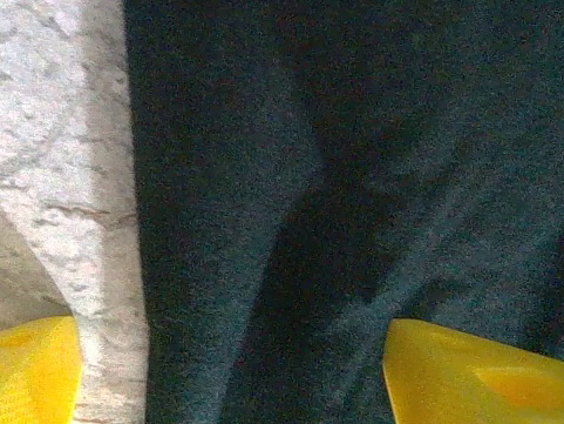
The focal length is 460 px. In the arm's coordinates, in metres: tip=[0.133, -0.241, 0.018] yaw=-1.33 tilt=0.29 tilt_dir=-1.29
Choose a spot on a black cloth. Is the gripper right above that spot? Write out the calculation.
Black cloth: at (361, 66)
Going straight down, the gripper lands at: (229, 340)
Error right in the picture ≈ 0.024 m
Error up in the picture ≈ 0.054 m
Picture right, in the arm's axes = (cos(yaw), sin(yaw)) = (cos(-1.33), sin(-1.33)) = (0.238, -0.971)
Picture up, in the arm's axes = (-sin(yaw), cos(yaw)) = (0.971, 0.238)
Move = error right × picture right + error up × picture up = 0.024 × (0.238, -0.971) + 0.054 × (0.971, 0.238) = (0.058, -0.010) m
New position = tip + move = (0.133, -0.241) + (0.058, -0.010) = (0.191, -0.251) m
Distance to move = √(0.058² + (-0.010)²) = 0.059 m
Lined up (within 0.02 m)? 0.059 ≥ 0.02, so no
